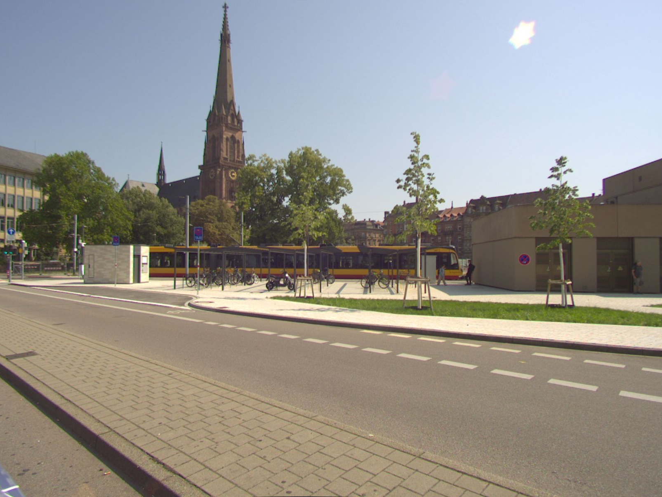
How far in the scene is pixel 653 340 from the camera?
8223 mm

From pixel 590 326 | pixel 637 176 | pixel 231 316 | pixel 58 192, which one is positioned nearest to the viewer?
pixel 590 326

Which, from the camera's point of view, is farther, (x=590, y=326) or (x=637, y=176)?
(x=637, y=176)

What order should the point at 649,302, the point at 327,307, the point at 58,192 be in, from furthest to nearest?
the point at 58,192, the point at 649,302, the point at 327,307

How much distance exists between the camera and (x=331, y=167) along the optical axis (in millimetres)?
70198

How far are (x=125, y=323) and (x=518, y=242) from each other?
19913 mm

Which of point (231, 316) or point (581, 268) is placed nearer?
point (231, 316)

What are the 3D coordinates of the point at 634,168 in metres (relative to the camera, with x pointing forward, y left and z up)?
(27.79, -19.36, 4.96)

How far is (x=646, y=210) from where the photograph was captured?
2246 centimetres

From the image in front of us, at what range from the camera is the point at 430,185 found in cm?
1432

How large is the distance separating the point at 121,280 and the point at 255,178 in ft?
143

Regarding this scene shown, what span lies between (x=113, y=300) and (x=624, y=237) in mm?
26204

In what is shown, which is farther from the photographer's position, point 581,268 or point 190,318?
point 581,268

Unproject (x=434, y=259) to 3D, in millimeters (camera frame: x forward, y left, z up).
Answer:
(31521, -7693, -773)

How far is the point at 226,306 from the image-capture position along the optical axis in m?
14.9

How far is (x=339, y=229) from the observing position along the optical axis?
70.1 metres

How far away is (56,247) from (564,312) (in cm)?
8466

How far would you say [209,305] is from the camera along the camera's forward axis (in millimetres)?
15057

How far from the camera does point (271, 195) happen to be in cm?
7327

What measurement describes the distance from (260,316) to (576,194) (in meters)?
12.5

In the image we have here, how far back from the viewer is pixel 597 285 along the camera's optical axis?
73.6ft

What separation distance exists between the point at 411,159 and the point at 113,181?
72743 mm

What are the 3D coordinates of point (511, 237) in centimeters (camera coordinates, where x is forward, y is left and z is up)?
(2329, -983, 56)
